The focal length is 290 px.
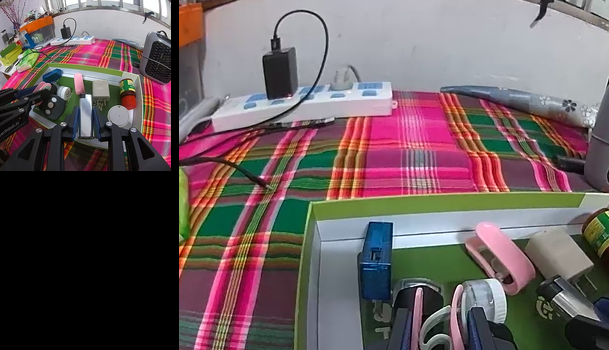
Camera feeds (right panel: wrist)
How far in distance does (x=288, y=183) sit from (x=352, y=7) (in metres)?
0.410

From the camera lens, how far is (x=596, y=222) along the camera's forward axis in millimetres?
178

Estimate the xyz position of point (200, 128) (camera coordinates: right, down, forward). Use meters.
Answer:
(-0.301, -0.090, 0.384)

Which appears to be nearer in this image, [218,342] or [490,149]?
[218,342]

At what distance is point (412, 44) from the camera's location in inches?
21.26

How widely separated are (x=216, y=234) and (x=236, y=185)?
63 millimetres

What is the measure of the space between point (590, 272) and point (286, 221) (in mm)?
230

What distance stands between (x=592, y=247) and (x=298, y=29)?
58.2 centimetres

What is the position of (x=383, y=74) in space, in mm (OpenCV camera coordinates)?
(-26, -203, 569)

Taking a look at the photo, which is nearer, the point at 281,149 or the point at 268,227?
the point at 268,227

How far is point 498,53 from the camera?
0.551 meters

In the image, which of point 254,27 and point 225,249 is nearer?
point 225,249

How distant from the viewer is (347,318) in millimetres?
146

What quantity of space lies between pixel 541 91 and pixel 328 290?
626 mm

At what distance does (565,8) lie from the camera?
484 mm

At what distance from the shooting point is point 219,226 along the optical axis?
0.209 metres

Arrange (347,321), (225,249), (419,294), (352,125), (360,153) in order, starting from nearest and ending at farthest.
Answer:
(419,294)
(347,321)
(225,249)
(360,153)
(352,125)

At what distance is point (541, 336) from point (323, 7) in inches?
23.33

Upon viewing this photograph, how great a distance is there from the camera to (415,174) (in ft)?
0.868

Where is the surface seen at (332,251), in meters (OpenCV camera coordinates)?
(-0.042, 0.049, 0.187)

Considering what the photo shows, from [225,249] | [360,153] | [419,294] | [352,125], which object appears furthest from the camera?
[352,125]

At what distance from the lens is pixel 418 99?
434 mm

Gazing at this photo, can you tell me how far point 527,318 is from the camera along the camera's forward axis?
144mm
